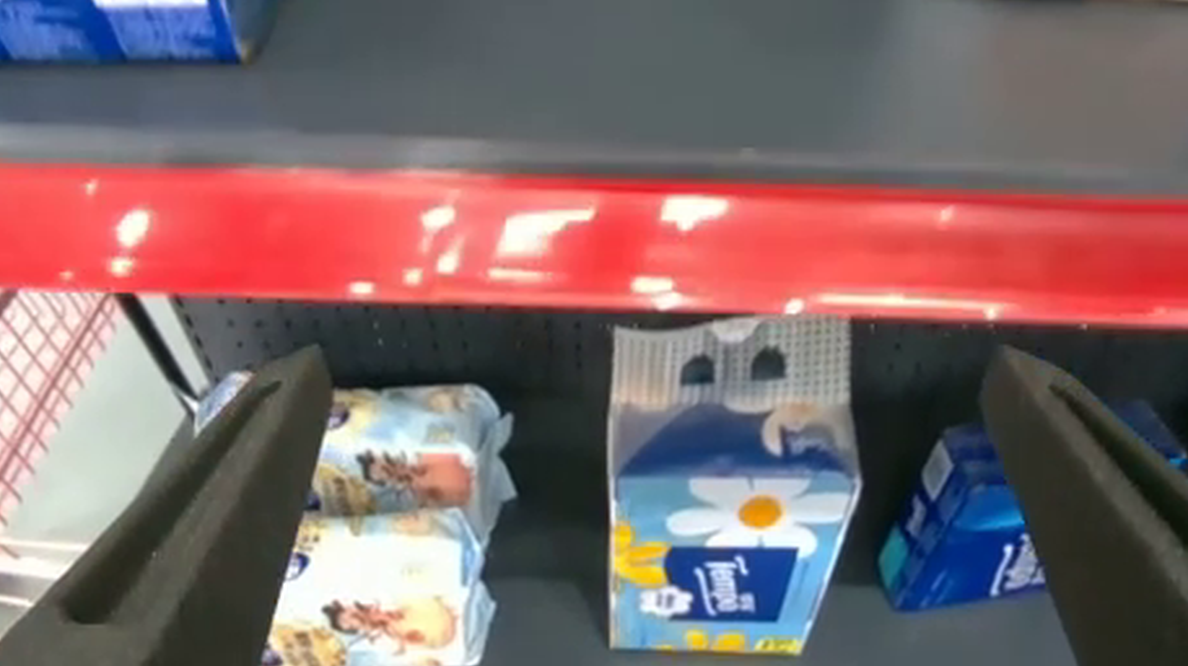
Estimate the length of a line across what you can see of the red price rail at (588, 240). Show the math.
Real size ≈ 3.7 cm
Opposite edges: (586, 307), (590, 182)
Size in the image = √((590 − 586)² + (307 − 182)²) = 125 px
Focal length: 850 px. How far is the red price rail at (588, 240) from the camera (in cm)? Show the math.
Distance = focal length × real size / size in the image = 850 × 3.7 / 125 = 25.2 cm
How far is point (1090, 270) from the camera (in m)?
0.26
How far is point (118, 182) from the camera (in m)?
0.25
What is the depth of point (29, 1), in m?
0.28
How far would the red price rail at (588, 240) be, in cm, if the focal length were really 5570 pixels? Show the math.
Distance = focal length × real size / size in the image = 5570 × 3.7 / 125 = 164.9 cm
